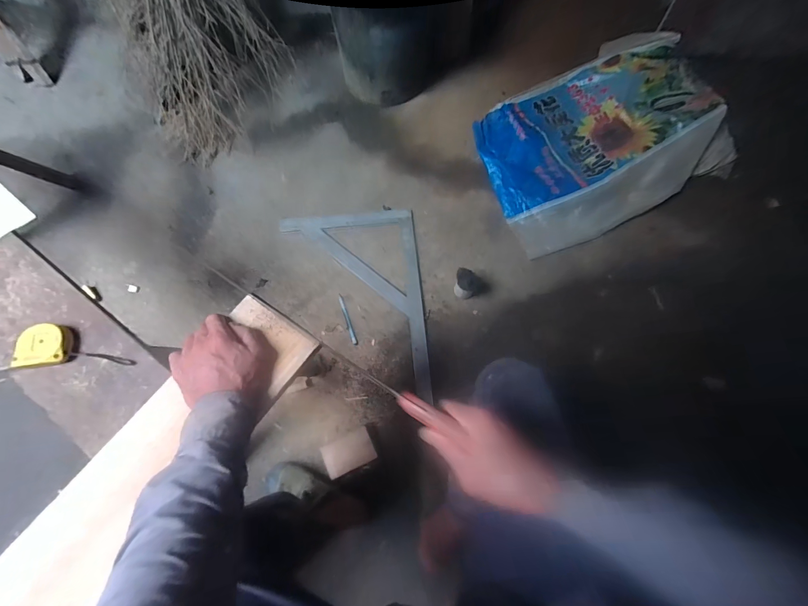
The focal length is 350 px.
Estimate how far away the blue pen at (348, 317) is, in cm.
96.6
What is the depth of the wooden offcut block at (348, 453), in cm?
85.8
